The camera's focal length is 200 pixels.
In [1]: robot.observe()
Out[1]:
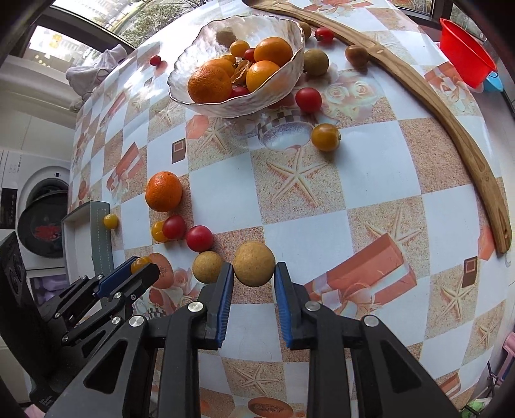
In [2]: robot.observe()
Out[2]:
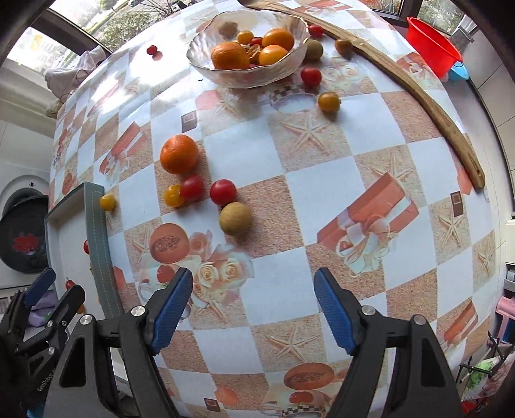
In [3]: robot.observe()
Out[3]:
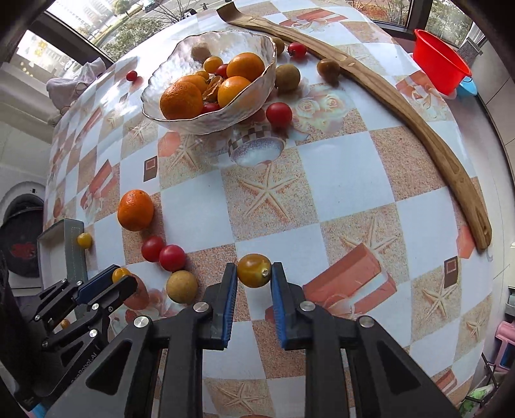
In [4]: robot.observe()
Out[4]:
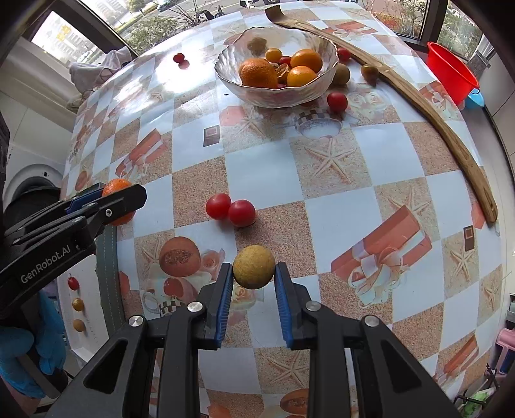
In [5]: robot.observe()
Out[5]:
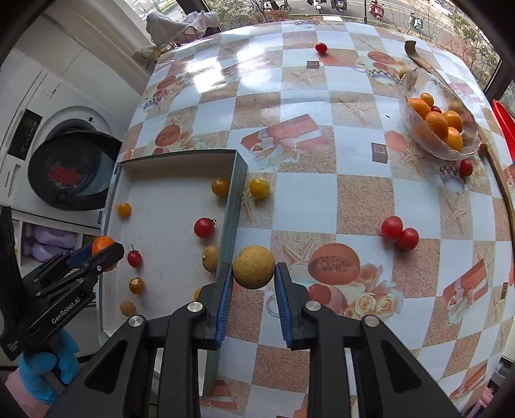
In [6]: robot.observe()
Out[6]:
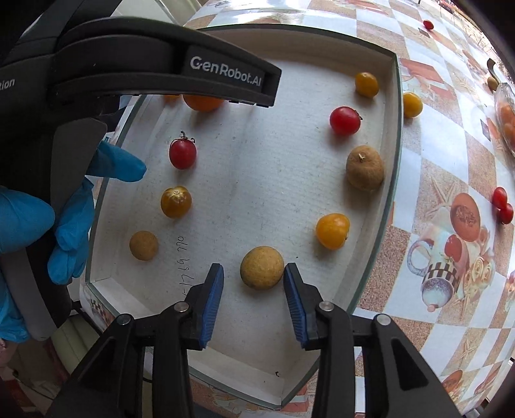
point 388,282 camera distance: 112 mm
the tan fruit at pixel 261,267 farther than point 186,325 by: 46 mm
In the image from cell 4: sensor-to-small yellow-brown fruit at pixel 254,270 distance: 111 mm
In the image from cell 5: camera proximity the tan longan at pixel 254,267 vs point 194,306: Point 194,306
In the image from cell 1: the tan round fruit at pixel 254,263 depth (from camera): 111 mm
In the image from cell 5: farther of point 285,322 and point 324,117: Point 324,117
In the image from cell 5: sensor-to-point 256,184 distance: 197 mm
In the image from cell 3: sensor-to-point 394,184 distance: 125 mm
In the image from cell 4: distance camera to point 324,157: 165 mm
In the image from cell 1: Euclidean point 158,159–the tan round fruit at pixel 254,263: 169 mm
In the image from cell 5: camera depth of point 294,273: 188 mm
